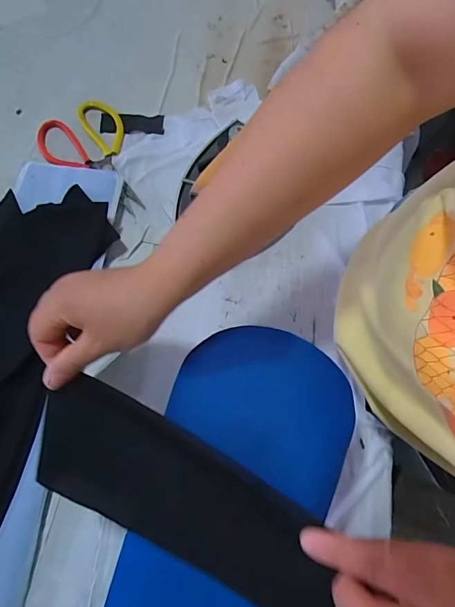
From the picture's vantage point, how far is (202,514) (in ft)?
0.883

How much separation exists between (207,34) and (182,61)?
66 millimetres

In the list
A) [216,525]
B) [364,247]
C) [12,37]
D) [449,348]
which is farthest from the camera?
[12,37]

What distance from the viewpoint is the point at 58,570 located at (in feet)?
1.203

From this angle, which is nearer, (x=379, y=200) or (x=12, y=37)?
(x=379, y=200)

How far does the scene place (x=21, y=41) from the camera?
556mm

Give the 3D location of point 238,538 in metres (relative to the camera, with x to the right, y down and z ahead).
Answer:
(0.008, 0.159, 0.265)

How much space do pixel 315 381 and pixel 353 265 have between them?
154 mm

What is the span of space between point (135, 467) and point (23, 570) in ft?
0.646

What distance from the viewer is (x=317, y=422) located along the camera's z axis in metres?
0.302

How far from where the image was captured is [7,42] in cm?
55.5

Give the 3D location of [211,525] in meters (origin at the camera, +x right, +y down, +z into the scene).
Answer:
(-0.011, 0.151, 0.267)

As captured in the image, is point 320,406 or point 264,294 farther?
point 264,294

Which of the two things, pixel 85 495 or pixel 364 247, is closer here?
pixel 85 495

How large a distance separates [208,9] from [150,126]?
240 millimetres

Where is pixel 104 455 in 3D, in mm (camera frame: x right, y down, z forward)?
(-88, 109, 280)

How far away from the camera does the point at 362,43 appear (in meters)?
0.214

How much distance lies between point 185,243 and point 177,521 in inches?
7.43

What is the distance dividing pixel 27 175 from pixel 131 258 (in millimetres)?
166

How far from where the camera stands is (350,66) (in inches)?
8.56

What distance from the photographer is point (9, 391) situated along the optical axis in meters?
0.379

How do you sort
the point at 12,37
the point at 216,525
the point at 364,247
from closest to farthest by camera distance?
1. the point at 216,525
2. the point at 364,247
3. the point at 12,37

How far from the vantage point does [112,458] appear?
0.918 feet
